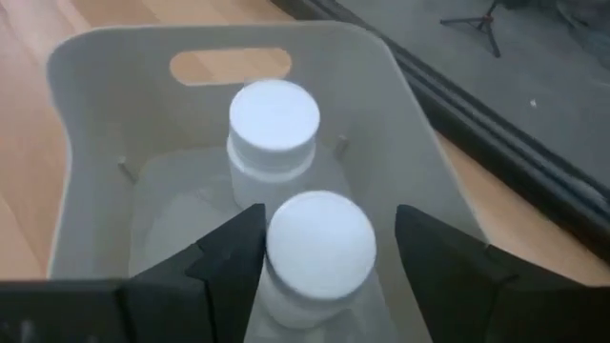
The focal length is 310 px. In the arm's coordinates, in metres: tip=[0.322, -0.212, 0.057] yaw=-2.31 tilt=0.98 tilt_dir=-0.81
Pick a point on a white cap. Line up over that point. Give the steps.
White cap: at (320, 234)
Going straight down, the gripper lands at: (333, 223)
Offset right in the picture ≈ -0.005 m
Offset up in the picture ≈ -0.008 m
Picture right, in the arm's axes = (cos(yaw), sin(yaw)) = (cos(-2.31), sin(-2.31)) = (-0.674, -0.739)
Picture up, in the arm's axes = (-sin(yaw), cos(yaw)) = (0.739, -0.674)
Move = offset right × picture right + offset up × picture up = -0.005 × (-0.674, -0.739) + (-0.008) × (0.739, -0.674) = (-0.003, 0.009) m
Target = tip + move = (0.322, -0.212) + (-0.003, 0.009) = (0.319, -0.203) m
Distance to move = √((-0.003)² + 0.009²) = 0.009 m
Lined up before moving (within 0.02 m)? 0.009 < 0.02, so yes
